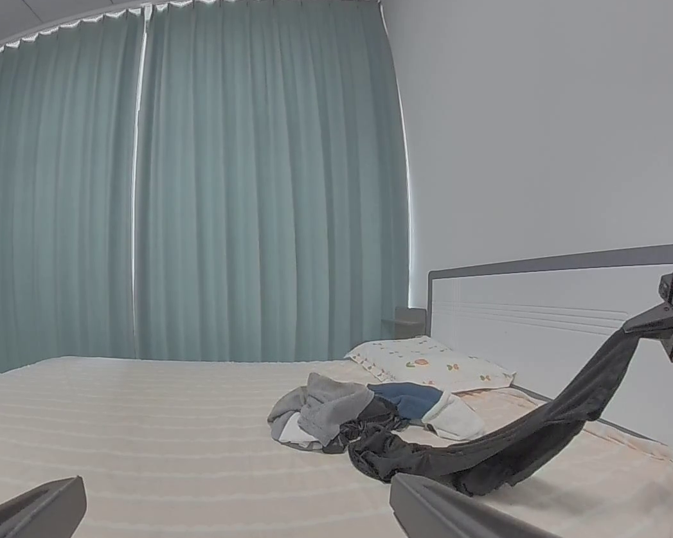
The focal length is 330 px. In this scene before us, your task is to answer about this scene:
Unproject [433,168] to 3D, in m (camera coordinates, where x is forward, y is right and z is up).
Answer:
(1.827, 0.530, 0.539)

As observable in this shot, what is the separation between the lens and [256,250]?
1.924 meters

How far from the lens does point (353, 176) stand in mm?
2104

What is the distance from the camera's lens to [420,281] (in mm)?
1971

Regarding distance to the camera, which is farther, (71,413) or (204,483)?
(71,413)

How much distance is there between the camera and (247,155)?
1.954m

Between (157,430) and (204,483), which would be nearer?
(204,483)

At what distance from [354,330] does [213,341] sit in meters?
0.857

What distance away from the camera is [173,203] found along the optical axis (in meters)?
1.829

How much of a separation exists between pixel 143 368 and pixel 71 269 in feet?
3.320

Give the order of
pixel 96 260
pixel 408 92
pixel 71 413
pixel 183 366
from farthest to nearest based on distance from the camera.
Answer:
pixel 408 92 → pixel 96 260 → pixel 183 366 → pixel 71 413

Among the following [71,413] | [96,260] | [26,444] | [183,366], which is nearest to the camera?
[26,444]

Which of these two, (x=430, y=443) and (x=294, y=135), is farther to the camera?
(x=294, y=135)

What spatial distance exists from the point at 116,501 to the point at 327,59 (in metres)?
2.523

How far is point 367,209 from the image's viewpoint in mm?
2111

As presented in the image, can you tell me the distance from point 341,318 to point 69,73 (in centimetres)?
255.4

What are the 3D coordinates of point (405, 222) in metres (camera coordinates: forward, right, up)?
(2.151, 0.431, 0.289)

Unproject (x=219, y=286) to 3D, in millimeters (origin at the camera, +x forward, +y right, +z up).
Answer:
(1859, -673, -92)

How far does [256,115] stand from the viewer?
198.5cm

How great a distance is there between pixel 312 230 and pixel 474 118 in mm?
1042

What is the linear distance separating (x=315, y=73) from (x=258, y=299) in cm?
152.0

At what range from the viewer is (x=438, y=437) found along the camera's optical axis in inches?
29.59

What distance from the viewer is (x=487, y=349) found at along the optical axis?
128.2 cm
